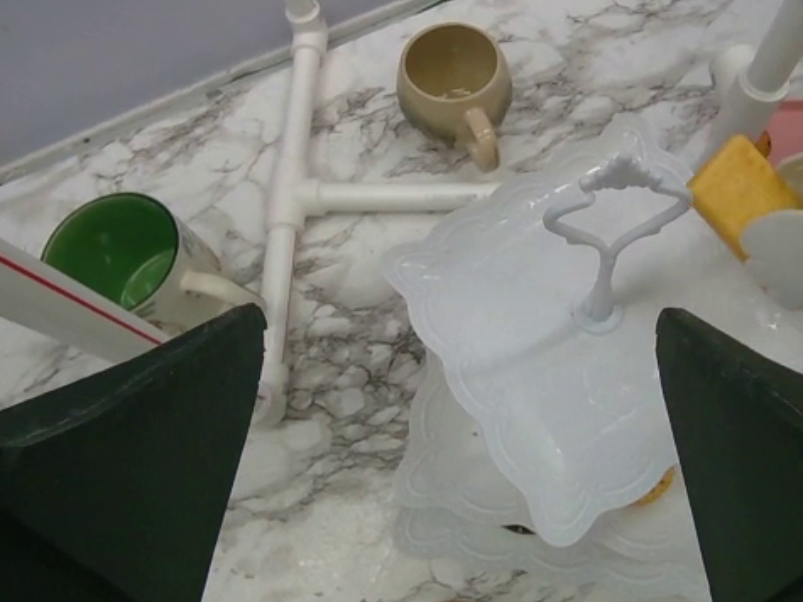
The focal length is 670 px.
Input: Camera's view: is rightward or leftward the way to push the tan mug at (x=452, y=103) so it ends up touching the green-lined mug at (x=120, y=246)?
Output: leftward
Input: Which way would you flick the green-lined mug at (x=120, y=246), right or left from the camera's view, to shrink its gap to the tan mug at (x=452, y=103)?
Output: right
